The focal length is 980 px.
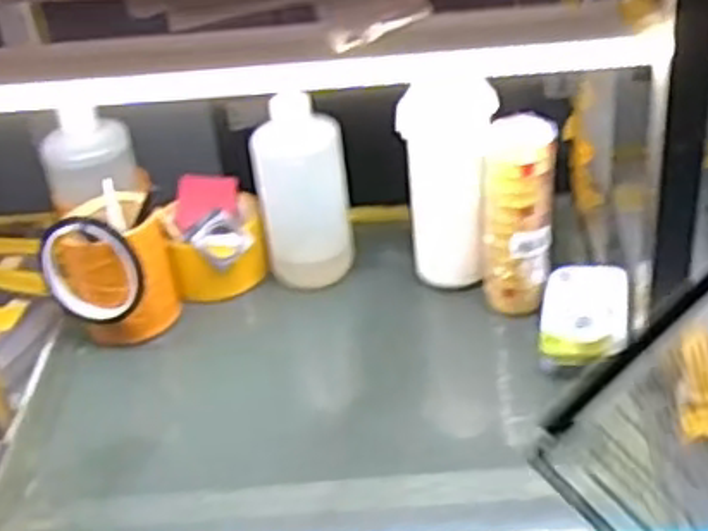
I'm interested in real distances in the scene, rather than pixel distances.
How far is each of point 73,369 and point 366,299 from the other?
257mm

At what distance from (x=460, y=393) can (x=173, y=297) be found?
0.266 m

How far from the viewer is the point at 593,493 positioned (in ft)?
1.043

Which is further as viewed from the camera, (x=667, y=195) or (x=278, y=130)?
(x=278, y=130)

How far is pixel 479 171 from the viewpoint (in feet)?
2.473

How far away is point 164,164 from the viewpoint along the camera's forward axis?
2.798 ft

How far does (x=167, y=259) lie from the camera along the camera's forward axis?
0.820m

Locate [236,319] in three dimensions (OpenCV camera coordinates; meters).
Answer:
(-0.102, 0.047, 0.862)

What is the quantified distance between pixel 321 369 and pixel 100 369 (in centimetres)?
19.2

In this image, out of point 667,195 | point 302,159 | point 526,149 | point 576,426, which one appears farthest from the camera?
point 302,159

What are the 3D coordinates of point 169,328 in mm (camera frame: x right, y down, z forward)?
(-154, 53, 826)

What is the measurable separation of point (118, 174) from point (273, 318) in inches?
7.09

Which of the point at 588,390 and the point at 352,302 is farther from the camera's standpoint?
the point at 352,302

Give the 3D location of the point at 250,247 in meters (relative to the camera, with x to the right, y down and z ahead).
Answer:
(-0.088, -0.015, 0.840)

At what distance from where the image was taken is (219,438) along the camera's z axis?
0.724 m

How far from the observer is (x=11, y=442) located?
719 millimetres

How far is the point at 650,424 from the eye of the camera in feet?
1.096

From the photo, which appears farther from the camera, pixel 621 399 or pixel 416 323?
pixel 416 323

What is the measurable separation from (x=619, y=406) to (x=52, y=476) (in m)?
0.480

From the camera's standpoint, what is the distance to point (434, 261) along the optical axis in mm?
824

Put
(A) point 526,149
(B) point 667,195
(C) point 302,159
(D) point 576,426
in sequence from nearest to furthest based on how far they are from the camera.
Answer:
(D) point 576,426 < (B) point 667,195 < (A) point 526,149 < (C) point 302,159

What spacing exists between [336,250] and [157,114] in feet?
0.628

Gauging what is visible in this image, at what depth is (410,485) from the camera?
0.647 metres
